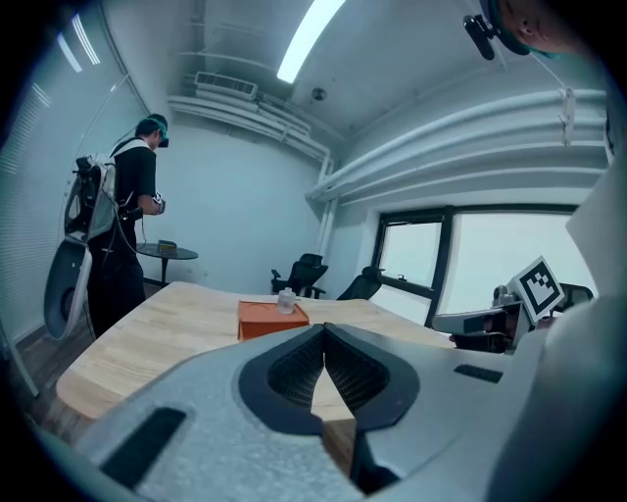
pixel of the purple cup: not in this picture
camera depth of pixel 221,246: 2.03 m
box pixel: 272,319
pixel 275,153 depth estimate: 2.27 m
